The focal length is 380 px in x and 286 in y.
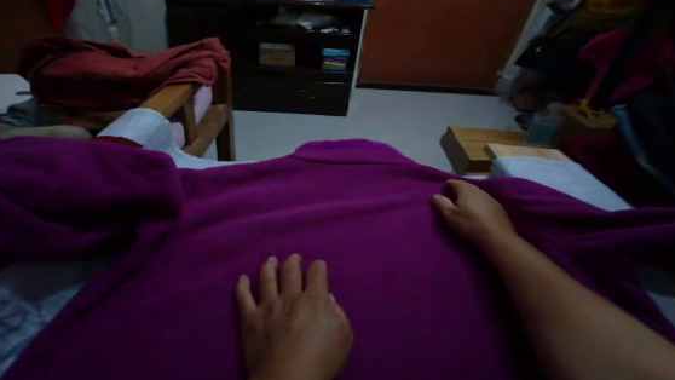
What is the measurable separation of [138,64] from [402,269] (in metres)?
0.627

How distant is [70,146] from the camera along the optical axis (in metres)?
0.332

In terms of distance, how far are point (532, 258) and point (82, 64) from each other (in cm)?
74.5

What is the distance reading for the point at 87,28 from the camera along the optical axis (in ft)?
6.023

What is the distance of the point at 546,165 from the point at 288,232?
425 mm

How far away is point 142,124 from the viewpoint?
47.9 cm

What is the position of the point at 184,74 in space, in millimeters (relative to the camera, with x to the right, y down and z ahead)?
(-281, -279, 629)

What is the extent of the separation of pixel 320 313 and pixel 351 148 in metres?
0.350

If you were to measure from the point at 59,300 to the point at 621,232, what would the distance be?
55.0 cm

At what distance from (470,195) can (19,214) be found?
47.8 centimetres

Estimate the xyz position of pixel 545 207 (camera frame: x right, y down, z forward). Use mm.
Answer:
(256, 24, 511)

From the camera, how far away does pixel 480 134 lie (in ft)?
3.758

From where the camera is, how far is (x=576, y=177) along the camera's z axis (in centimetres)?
60.1

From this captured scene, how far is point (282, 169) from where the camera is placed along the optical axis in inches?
21.67

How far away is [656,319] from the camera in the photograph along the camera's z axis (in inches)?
14.39

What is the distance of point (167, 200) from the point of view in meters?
0.401

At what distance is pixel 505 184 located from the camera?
0.570m

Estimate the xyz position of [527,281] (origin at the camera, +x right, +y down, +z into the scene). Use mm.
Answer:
(170, 106, 387)
